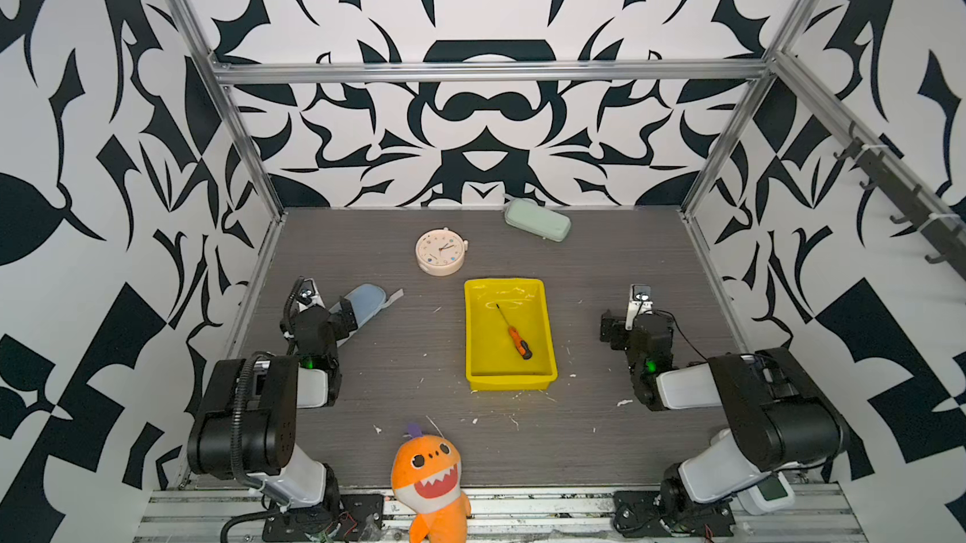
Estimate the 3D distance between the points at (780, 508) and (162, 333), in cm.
114.1
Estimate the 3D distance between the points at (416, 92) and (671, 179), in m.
0.732
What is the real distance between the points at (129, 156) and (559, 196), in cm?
99.0
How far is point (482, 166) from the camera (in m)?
1.180
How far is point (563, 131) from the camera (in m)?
1.099
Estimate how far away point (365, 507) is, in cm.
75.7
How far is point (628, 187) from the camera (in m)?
1.235
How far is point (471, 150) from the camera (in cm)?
115.3
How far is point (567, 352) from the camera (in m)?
0.960
